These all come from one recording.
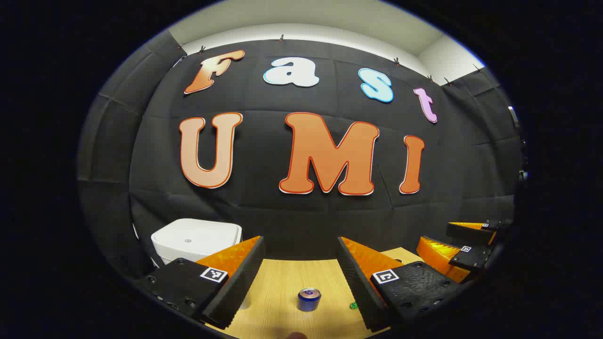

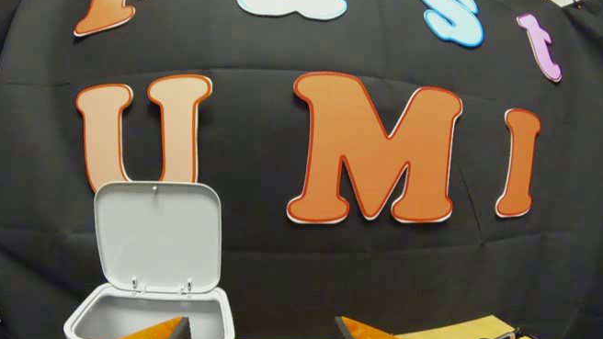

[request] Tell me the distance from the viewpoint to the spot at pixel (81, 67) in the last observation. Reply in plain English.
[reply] Along the camera's viewing axis, the spot at pixel (81, 67) in the last observation is 20 in out.
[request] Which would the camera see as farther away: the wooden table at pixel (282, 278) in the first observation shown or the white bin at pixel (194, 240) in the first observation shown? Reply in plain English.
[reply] Of the wooden table at pixel (282, 278) in the first observation shown and the white bin at pixel (194, 240) in the first observation shown, the more distant from the viewpoint is the wooden table.
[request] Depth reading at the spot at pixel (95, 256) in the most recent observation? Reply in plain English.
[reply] The spot at pixel (95, 256) in the most recent observation lies at roughly 20 in from the camera.
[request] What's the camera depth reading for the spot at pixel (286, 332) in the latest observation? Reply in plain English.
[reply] The spot at pixel (286, 332) in the latest observation has a depth from the camera of 24 in.
